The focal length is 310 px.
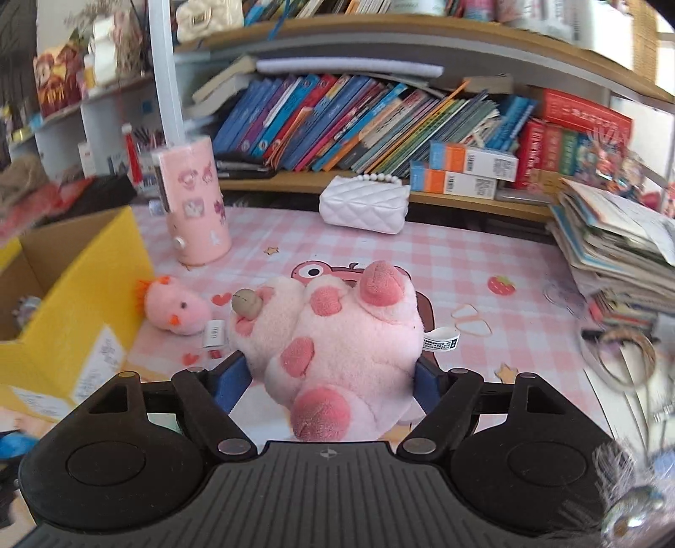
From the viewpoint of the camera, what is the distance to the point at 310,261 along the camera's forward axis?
1.299 feet

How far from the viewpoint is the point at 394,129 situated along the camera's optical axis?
1.596 ft

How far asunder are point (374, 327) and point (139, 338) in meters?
0.29

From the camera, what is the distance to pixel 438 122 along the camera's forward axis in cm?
45.2

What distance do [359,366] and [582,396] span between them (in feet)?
0.84

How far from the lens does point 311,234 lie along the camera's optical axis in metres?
0.45

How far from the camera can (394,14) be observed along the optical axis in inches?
12.43

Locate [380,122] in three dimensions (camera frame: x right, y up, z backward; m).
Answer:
(0.091, 0.269, -0.483)

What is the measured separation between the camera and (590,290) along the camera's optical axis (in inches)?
10.75

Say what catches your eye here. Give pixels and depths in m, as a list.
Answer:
- white quilted purse (364, 204): 0.414 m
- large pink plush pig (338, 337): 0.113 m

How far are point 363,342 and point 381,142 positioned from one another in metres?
0.48

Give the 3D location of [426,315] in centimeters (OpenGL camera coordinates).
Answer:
(10.2, -3.6, -30.9)

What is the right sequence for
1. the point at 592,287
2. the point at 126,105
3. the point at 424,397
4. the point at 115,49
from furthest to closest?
1. the point at 126,105
2. the point at 115,49
3. the point at 592,287
4. the point at 424,397

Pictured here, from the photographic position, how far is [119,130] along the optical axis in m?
0.72

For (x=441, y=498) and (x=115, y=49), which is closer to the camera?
(x=441, y=498)

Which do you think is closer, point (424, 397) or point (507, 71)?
point (424, 397)

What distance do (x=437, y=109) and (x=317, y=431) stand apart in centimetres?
50.5

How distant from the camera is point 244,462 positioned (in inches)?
2.02
